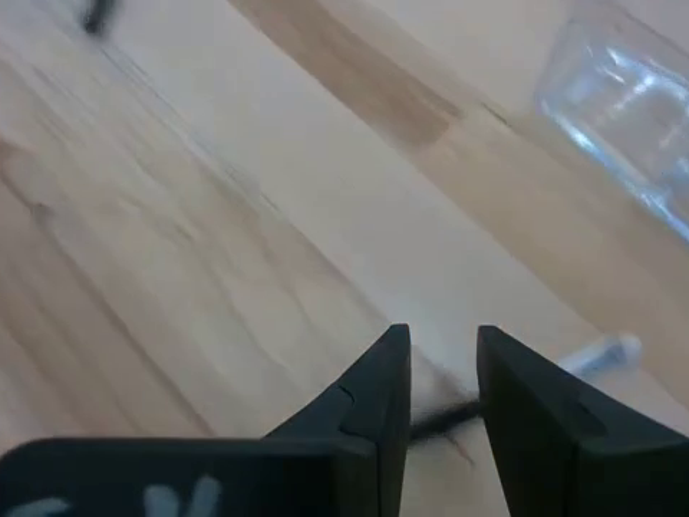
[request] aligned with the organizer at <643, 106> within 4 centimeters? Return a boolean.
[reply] false
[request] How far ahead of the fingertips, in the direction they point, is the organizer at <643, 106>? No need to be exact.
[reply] I'd say 9 centimeters.
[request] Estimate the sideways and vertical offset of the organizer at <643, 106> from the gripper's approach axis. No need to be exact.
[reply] It's 8 centimeters to the right and 5 centimeters up in the gripper's frame.
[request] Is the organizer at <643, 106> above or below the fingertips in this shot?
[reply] In the shot, the organizer at <643, 106> is above the fingertips.
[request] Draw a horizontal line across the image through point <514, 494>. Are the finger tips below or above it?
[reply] In the image, the finger tips are above point <514, 494>.
